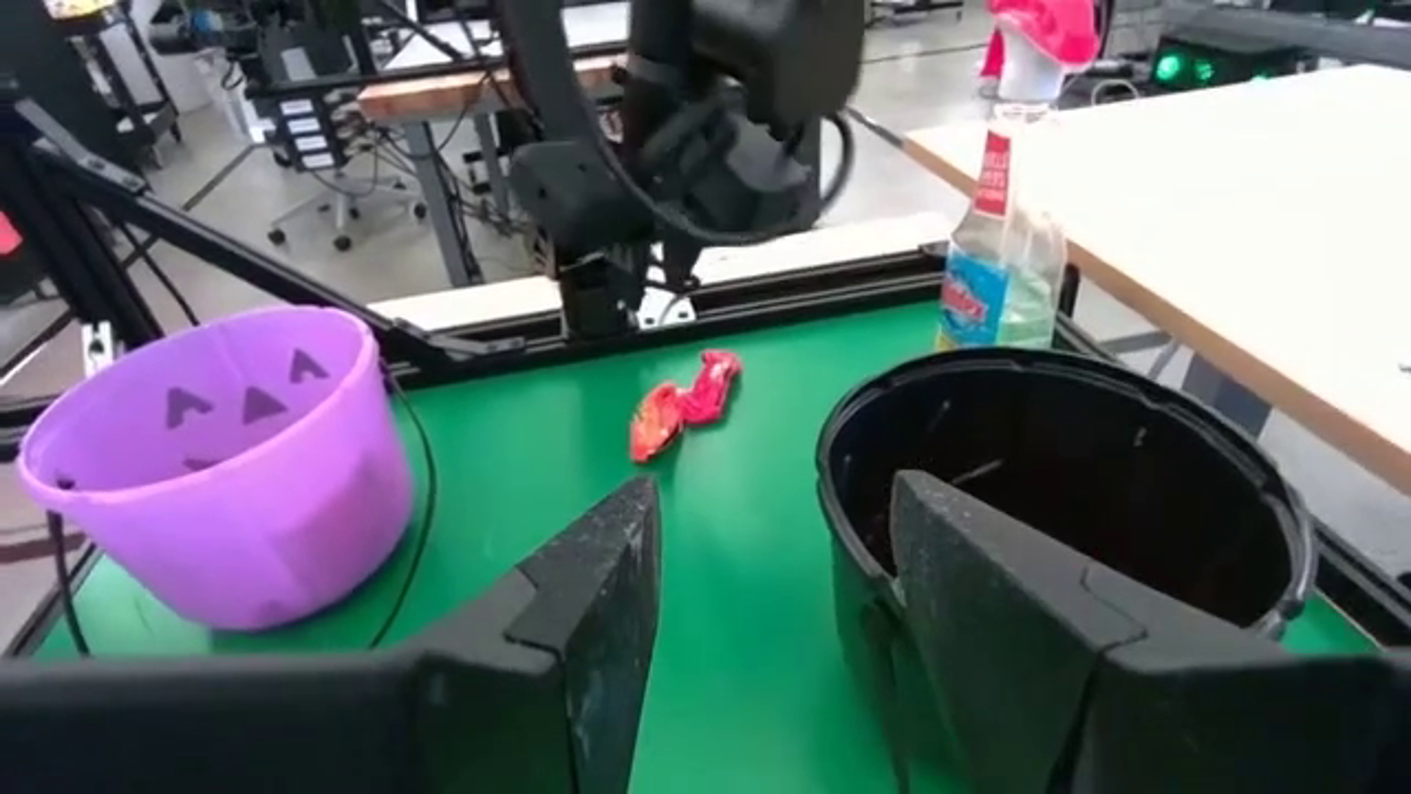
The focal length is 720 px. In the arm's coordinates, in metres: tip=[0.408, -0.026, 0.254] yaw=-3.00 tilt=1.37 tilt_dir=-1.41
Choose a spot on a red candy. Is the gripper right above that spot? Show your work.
Red candy: pixel (702, 400)
Spot straight below the gripper: below the image
Gap right in the image ≈ -0.033 m
Gap up in the image ≈ 0.373 m
Image right, in the arm's axes = (cos(yaw), sin(yaw)) = (cos(-3.00), sin(-3.00)) = (-0.990, -0.141)
Image up, in the arm's axes = (-sin(yaw), cos(yaw)) = (0.141, -0.990)
Move = gap right × image right + gap up × image up = -0.033 × (-0.990, -0.141) + 0.373 × (0.141, -0.990) = (0.085, -0.365) m
New position = tip + move = (0.408, -0.026) + (0.085, -0.365) = (0.493, -0.391) m
Distance to move = √(0.085² + (-0.365)²) = 0.375 m
Lined up (within 0.02 m)? 0.375 ≥ 0.02, so no
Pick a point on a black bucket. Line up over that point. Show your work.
Black bucket: pixel (1061, 437)
Spot straight below the gripper: below the image
Gap right in the image ≈ 0.156 m
Gap up in the image ≈ 0.208 m
Image right, in the arm's axes = (cos(yaw), sin(yaw)) = (cos(-3.00), sin(-3.00)) = (-0.990, -0.141)
Image up, in the arm's axes = (-sin(yaw), cos(yaw)) = (0.141, -0.990)
Move = gap right × image right + gap up × image up = 0.156 × (-0.990, -0.141) + 0.208 × (0.141, -0.990) = (-0.125, -0.228) m
New position = tip + move = (0.408, -0.026) + (-0.125, -0.228) = (0.283, -0.254) m
Distance to move = √((-0.125)² + (-0.228)²) = 0.260 m
Lined up before the move (within 0.02 m)? 0.260 ≥ 0.02, so no
